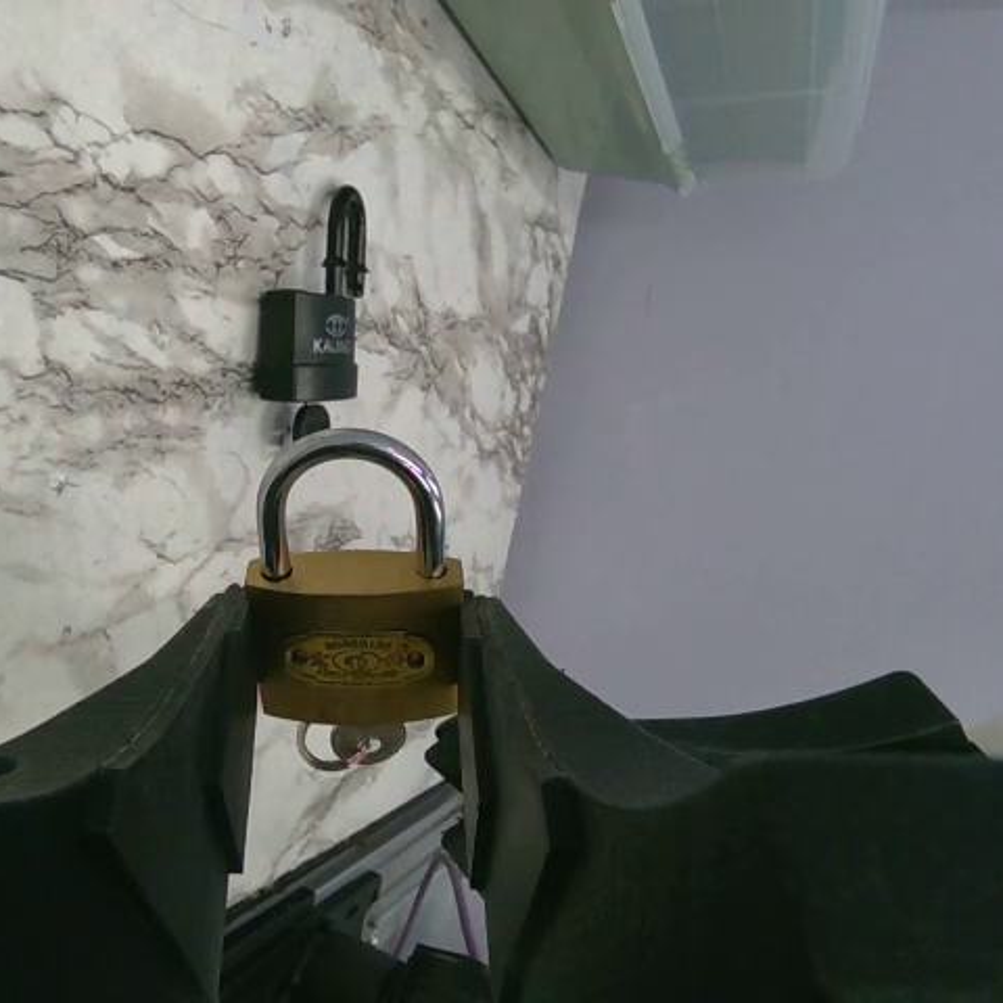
Robot gripper fingers open to 1 inch: is the brass padlock near 356,627 too wide to fit between them?

yep

Which side of the image should the black padlock near 304,364 move toward to become horizontally centred?

right

is the black padlock near 304,364 closer to the camera than the brass padlock near 356,627 or farther? one word please

farther

